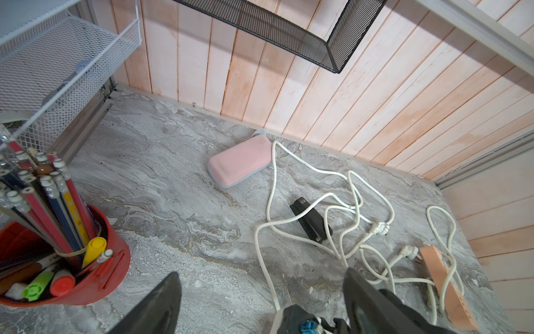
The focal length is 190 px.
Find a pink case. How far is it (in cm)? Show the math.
Pixel: (232, 165)
Edge pixels: (234, 146), (248, 176)
Size in the image = sqrt((248 - 234)**2 + (176 - 146)**2) = 33 px
True size ~ 7.1 cm
Depth = focal length * true size / size in the image = 190 * 7.1 / 33 = 40.9 cm
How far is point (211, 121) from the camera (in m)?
0.493
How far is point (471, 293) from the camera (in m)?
0.493
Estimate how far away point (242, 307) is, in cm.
31.0
